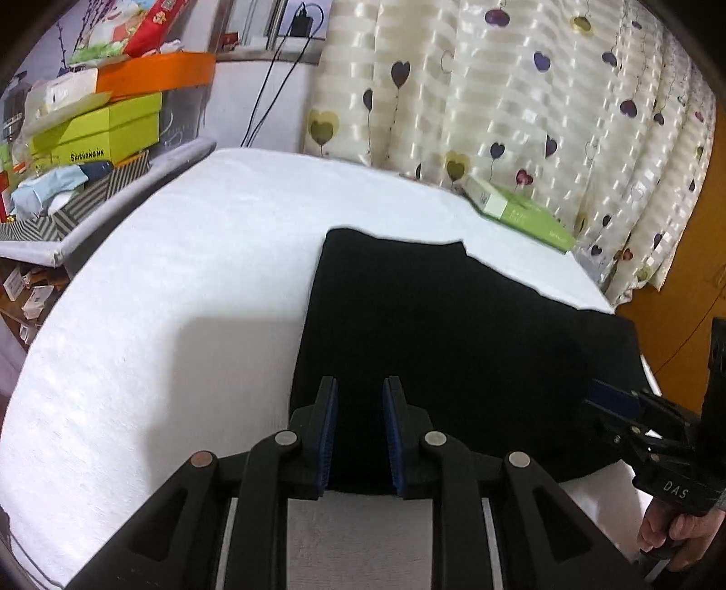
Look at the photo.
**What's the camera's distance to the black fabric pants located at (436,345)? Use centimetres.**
17.5 centimetres

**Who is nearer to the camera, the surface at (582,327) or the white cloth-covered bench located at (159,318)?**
the white cloth-covered bench located at (159,318)

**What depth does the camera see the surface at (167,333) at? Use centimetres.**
14.2 centimetres

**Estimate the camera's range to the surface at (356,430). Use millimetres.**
127 millimetres

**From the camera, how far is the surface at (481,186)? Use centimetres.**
44.5 centimetres

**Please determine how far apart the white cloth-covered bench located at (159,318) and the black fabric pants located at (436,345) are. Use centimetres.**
18.2 centimetres

